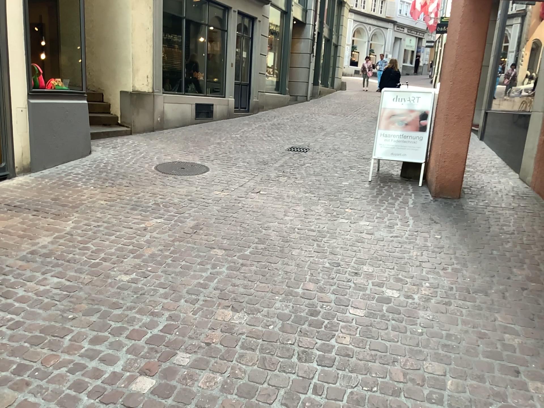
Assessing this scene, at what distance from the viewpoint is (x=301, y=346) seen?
2389mm

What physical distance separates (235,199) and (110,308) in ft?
7.44

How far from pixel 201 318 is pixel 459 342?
1428mm

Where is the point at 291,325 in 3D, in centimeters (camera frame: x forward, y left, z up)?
(257, -13, -69)

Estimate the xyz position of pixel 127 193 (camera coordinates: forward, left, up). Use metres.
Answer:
(4.86, 1.50, 0.12)

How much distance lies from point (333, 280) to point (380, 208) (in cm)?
174

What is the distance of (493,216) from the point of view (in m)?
4.41

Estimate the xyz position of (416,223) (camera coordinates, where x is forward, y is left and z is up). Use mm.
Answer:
(4215, -1389, -176)

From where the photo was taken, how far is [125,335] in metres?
2.44

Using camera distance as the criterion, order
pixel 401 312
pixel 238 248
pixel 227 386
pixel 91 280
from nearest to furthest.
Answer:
pixel 227 386 → pixel 401 312 → pixel 91 280 → pixel 238 248

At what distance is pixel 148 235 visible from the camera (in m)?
3.78

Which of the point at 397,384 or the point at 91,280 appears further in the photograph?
the point at 91,280

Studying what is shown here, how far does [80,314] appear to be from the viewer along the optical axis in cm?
262

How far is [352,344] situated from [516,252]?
195cm

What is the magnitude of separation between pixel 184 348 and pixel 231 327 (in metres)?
0.30

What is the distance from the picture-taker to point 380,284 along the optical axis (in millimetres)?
3064

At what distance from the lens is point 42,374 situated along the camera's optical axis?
83.7 inches

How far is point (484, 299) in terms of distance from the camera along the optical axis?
9.48 feet

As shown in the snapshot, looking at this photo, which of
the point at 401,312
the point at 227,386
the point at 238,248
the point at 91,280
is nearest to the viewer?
the point at 227,386

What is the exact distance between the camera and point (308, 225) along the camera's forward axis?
4098mm

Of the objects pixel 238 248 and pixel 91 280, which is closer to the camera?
pixel 91 280

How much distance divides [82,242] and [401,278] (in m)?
2.45
